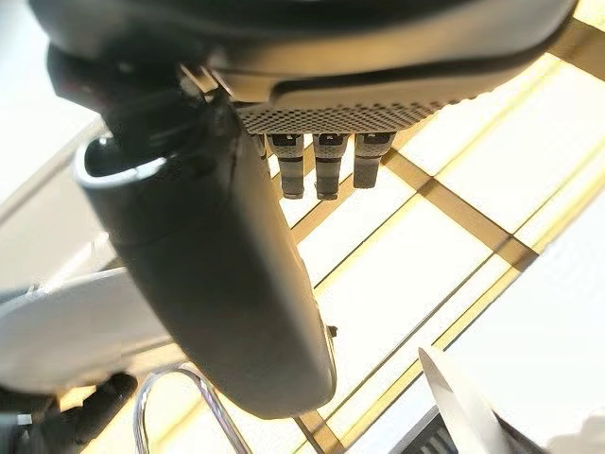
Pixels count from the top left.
In this image, the depth of the point at (347, 96) is roughly 6.2 cm.
Between the point at (400, 209) and the point at (127, 205), the one that lies farther from the camera is the point at (400, 209).
The scene depth at the point at (314, 436) is 58.3 cm.
Looking at the point at (156, 111) and the point at (366, 403), the camera sits closer to the point at (156, 111).
distance from the point at (509, 391) to the point at (347, 96) is roughly 47.2 cm
Seen from the camera, the point at (509, 391) lies at a depth of 37.6 cm.
